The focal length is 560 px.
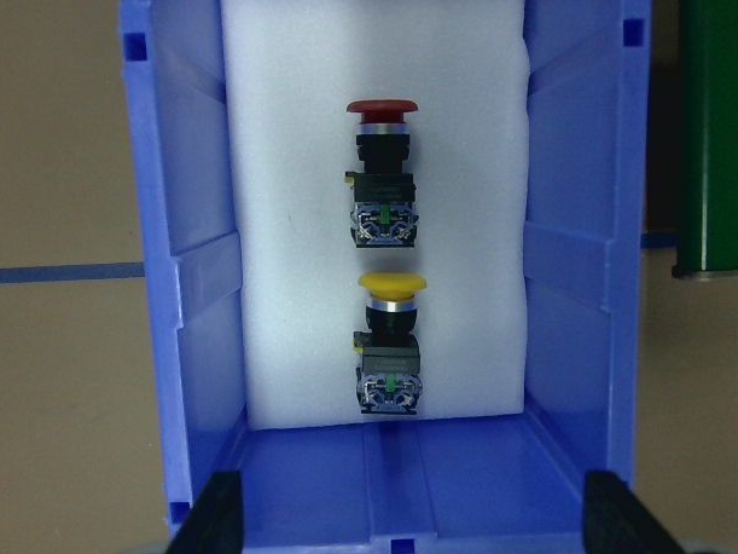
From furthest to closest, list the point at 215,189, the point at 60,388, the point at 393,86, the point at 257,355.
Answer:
the point at 60,388
the point at 257,355
the point at 393,86
the point at 215,189

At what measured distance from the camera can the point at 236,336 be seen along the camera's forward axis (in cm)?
31.4

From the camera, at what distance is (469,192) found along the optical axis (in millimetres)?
315

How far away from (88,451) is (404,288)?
0.230 meters

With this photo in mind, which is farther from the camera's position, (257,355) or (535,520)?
(257,355)

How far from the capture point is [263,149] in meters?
0.308

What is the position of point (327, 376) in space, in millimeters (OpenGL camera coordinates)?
(-24, -59, -330)

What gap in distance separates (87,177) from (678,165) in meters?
0.347

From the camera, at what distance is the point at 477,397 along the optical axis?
0.334 m

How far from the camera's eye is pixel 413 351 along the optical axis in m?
0.301

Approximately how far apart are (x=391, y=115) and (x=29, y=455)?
1.015 ft

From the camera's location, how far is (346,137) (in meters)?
0.308

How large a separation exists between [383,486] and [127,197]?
22.1 centimetres

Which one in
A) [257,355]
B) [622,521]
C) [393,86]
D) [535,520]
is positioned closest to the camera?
[622,521]

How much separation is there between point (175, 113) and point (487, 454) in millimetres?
231

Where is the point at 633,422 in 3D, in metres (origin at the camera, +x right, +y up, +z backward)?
(0.114, -0.063, -0.239)

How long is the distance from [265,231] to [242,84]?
0.263ft

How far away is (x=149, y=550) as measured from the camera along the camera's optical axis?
0.362 m

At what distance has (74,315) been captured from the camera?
13.57 inches

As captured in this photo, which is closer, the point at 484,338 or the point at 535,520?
the point at 535,520

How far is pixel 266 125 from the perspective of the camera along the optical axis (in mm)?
306

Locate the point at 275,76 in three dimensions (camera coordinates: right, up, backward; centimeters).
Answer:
(-5.0, 10.8, -30.2)

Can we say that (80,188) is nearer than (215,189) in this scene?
No
